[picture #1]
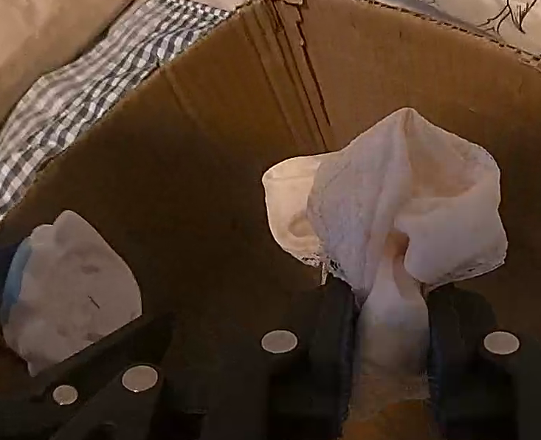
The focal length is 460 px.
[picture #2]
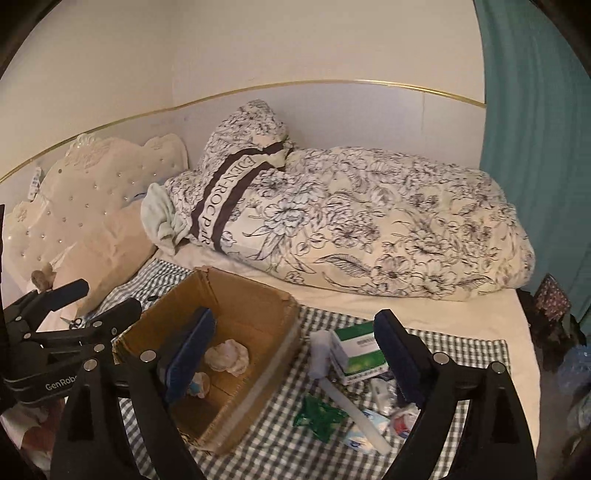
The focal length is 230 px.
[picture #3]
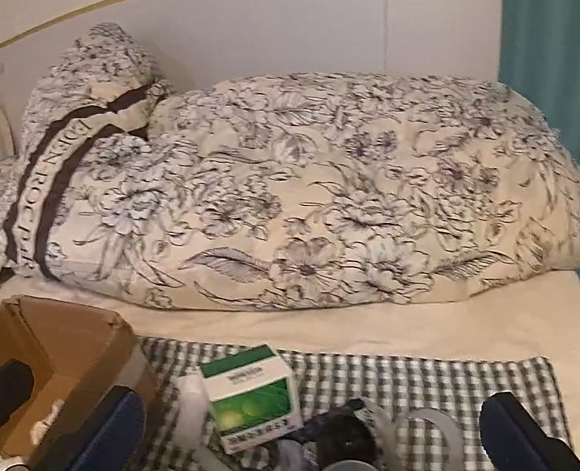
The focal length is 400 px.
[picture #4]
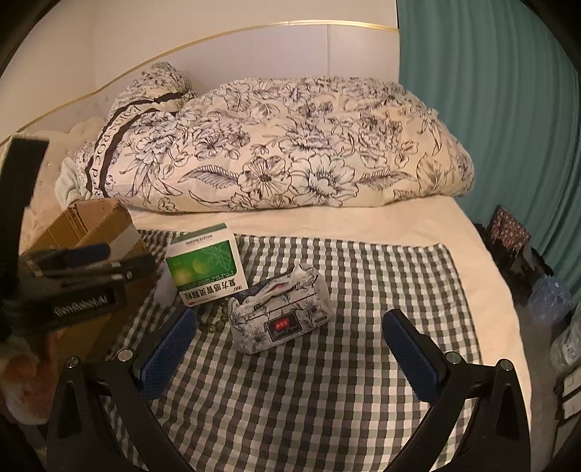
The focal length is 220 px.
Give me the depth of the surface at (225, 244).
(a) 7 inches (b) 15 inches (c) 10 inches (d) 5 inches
c

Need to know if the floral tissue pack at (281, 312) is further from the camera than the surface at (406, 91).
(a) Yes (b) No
b

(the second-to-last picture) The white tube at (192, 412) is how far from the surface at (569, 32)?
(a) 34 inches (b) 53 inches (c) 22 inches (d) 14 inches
b

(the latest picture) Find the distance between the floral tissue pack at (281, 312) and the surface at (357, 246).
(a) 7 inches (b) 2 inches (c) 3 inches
a

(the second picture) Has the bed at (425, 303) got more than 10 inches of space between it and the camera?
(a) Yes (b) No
a

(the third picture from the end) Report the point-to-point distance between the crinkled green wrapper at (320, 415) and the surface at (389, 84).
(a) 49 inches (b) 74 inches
a

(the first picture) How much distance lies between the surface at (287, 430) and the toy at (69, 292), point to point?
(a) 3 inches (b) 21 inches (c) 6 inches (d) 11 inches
a

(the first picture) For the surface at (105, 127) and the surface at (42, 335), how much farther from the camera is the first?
4 inches

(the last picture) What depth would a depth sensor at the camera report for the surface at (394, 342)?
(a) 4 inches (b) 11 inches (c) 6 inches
a

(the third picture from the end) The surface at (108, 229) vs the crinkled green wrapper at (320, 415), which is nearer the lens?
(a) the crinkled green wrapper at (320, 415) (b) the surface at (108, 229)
a

